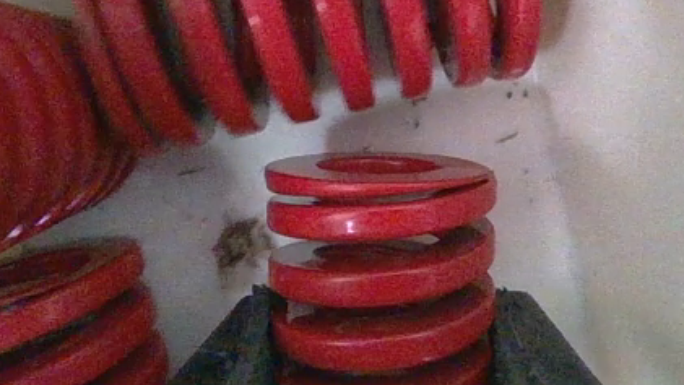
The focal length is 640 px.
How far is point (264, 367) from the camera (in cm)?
7.9
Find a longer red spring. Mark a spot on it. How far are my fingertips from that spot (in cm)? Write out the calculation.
Where the fingertips would meet: pixel (398, 356), depth ≈ 9.5 cm
Longer red spring: pixel (380, 320), depth ≈ 7.9 cm
Ahead = object depth − fingertip depth = 7.9 − 9.5 = -1.6 cm
Right of the fingertips ≈ -0.2 cm
Down from the fingertips ≈ -1.0 cm
Distance = √(ahead² + right² + down²) = √((-1.6)² + (-0.2)² + (-1.0)²) = 1.9 cm
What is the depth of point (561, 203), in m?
0.112
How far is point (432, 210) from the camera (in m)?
0.080
